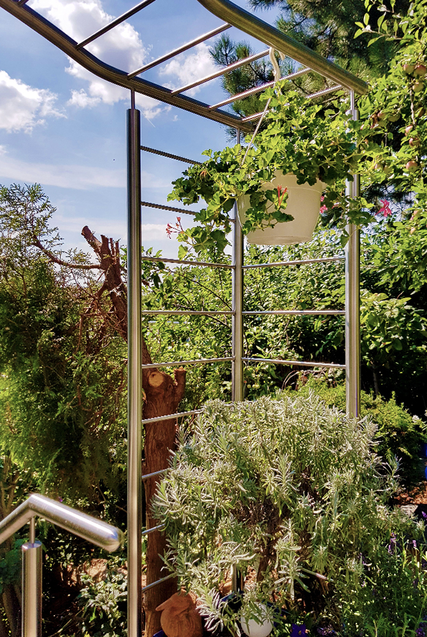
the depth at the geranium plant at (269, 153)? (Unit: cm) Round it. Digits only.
191
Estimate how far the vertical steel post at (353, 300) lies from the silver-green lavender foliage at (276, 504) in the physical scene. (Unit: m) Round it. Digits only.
0.91
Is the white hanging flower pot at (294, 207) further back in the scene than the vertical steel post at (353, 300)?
No.
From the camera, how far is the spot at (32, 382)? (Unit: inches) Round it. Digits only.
119
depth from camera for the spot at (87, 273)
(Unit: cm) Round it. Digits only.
319
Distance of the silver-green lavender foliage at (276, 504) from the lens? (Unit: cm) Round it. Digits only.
182
